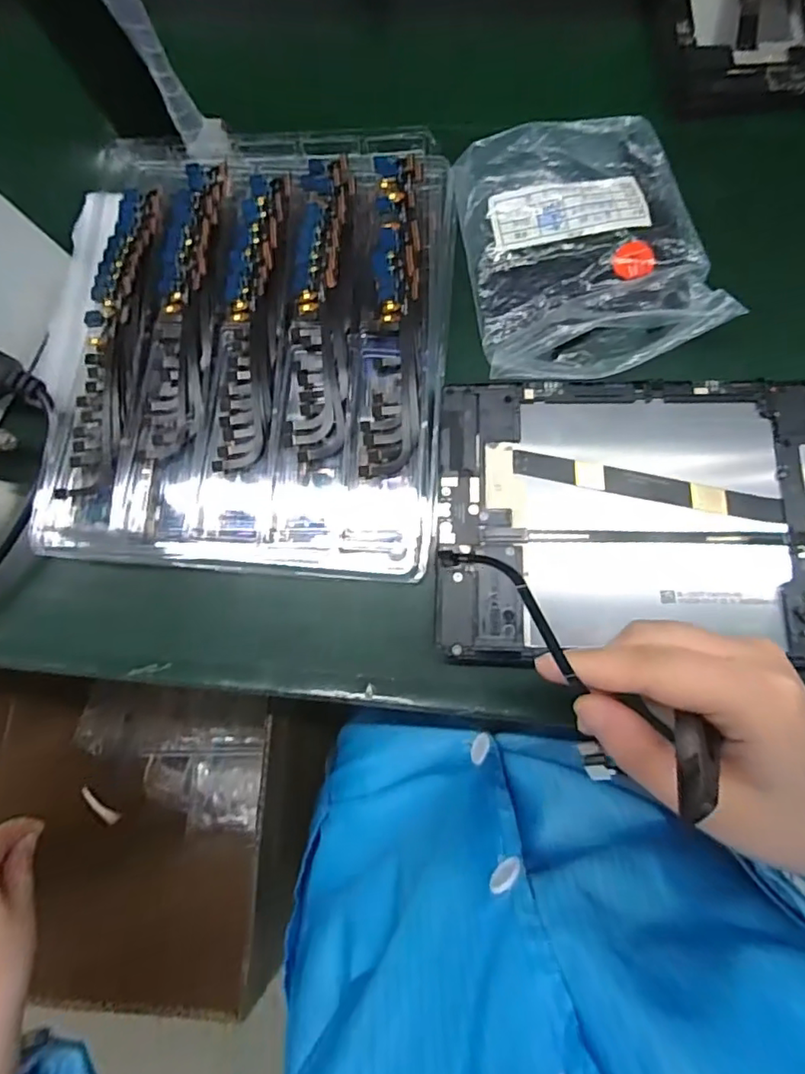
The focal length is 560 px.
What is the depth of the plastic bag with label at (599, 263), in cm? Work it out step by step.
Opposite edges: (475, 310), (746, 310)
True size ~ 16.7 cm
Size in pixels = 746 - 475 = 271 px
Distance from the camera = focal length * true size / size in pixels = 560 * 16.7 / 271 = 34.5 cm
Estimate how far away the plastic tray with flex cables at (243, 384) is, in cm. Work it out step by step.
Opposite edges: (243, 137), (243, 567)
True size ~ 26.0 cm
Size in pixels = 567 - 137 = 430 px
Distance from the camera = focal length * true size / size in pixels = 560 * 26.0 / 430 = 33.9 cm
